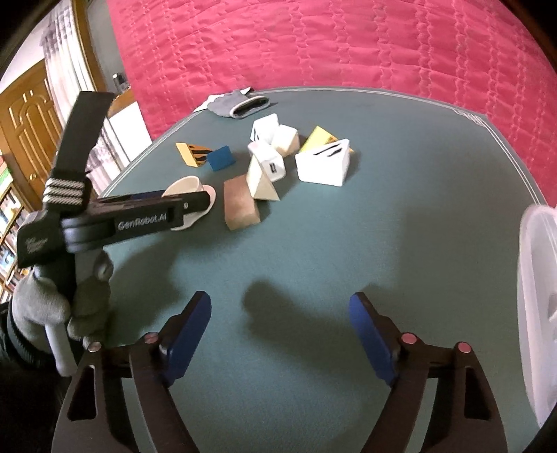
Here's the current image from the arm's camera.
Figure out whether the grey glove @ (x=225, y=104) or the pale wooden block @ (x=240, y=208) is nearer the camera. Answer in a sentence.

In the comparison between the pale wooden block @ (x=240, y=208) and the grey glove @ (x=225, y=104), the closer to the camera is the pale wooden block.

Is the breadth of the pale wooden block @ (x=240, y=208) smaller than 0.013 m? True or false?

False

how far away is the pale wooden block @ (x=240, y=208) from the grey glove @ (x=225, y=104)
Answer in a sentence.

The grey glove @ (x=225, y=104) and the pale wooden block @ (x=240, y=208) are 35.3 cm apart.

